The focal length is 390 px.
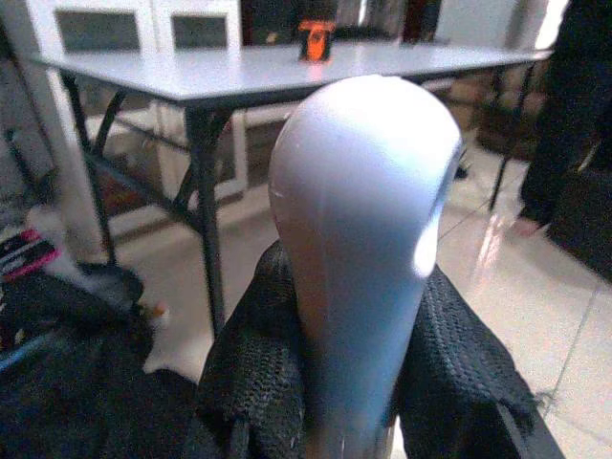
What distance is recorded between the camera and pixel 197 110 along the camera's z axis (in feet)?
1.70

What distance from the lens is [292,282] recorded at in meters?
0.07

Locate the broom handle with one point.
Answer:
[362,238]

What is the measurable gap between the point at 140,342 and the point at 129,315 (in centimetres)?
7.5

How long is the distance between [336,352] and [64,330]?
816 millimetres

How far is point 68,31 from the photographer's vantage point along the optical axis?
1.05 metres

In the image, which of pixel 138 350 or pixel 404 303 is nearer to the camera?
pixel 404 303

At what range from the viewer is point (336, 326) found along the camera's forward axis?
0.06m

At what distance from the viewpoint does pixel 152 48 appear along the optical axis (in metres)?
1.23

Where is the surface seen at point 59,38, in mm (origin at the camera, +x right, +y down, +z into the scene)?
(-665, -512, 1035)

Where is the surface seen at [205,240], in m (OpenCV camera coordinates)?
(-0.172, 0.017, 0.647)

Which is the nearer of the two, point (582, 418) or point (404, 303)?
point (404, 303)

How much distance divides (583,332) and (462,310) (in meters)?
1.25

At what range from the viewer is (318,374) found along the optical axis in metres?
0.07

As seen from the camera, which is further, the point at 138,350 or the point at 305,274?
the point at 138,350

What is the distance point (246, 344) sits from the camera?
62mm

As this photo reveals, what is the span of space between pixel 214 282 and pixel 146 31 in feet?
3.04

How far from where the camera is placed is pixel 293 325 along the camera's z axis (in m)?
0.06
